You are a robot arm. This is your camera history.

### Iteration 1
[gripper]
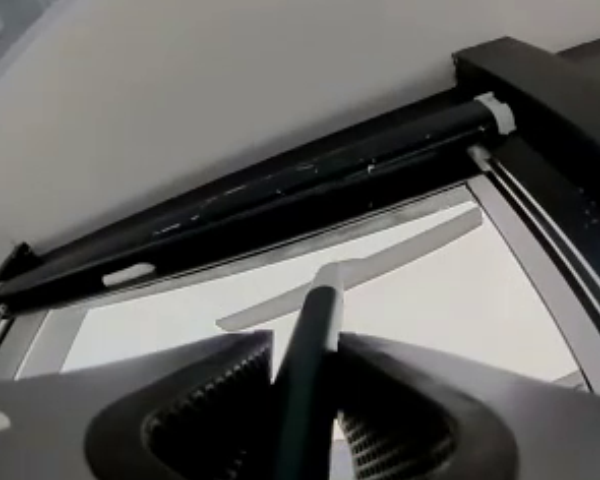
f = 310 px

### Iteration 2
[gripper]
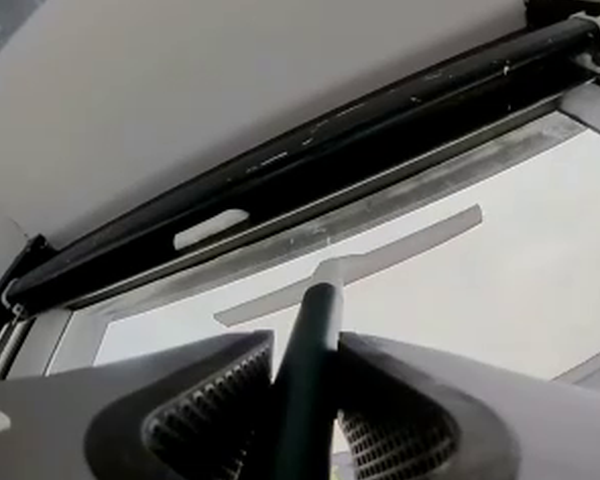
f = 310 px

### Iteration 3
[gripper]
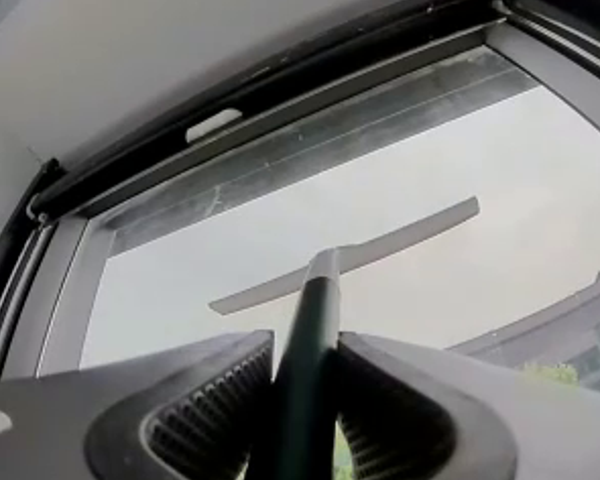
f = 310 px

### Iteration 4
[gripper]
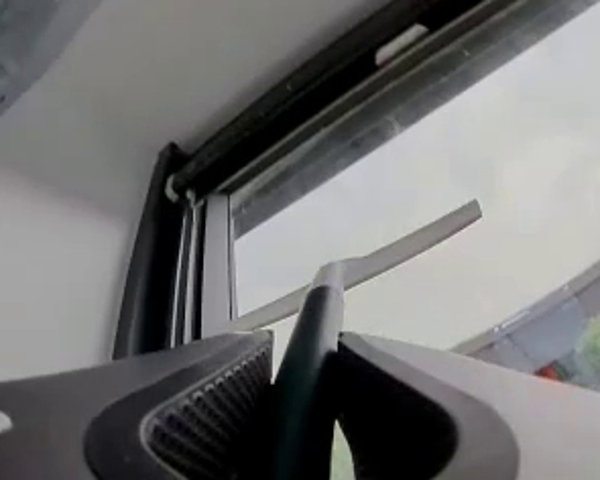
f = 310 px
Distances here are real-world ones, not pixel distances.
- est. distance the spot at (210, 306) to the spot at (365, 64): 365 millimeters.
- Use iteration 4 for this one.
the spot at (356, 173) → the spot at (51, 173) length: 425 millimeters.
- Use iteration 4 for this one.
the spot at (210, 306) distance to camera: 386 millimeters.
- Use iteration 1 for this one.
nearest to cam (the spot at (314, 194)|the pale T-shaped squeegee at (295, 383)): The pale T-shaped squeegee at (295, 383).
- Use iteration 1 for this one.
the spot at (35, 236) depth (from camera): 525 millimeters.
